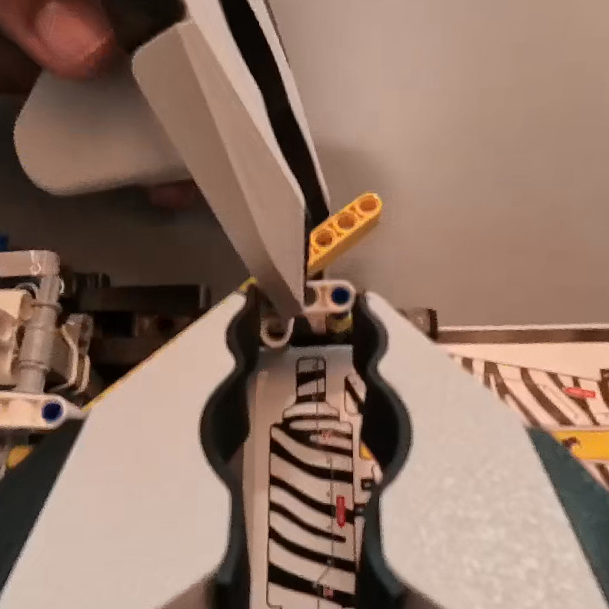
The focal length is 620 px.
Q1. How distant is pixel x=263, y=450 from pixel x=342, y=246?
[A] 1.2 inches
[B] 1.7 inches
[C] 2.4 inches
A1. C

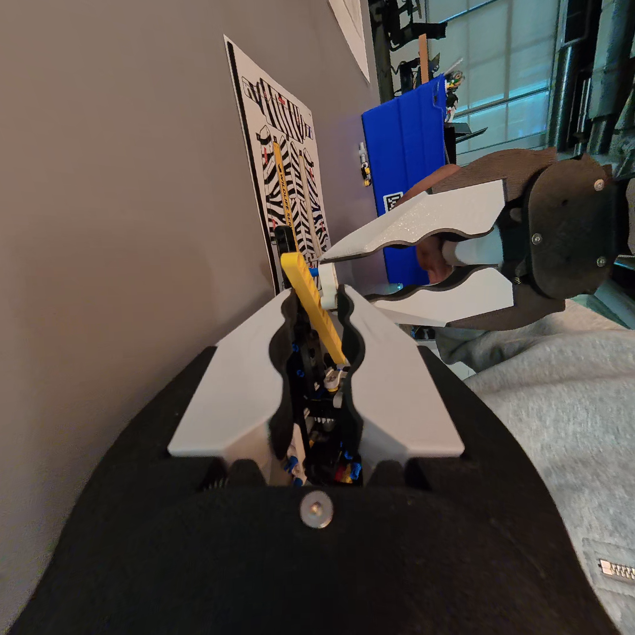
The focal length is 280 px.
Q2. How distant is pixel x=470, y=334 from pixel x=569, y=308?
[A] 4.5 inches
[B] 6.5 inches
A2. A

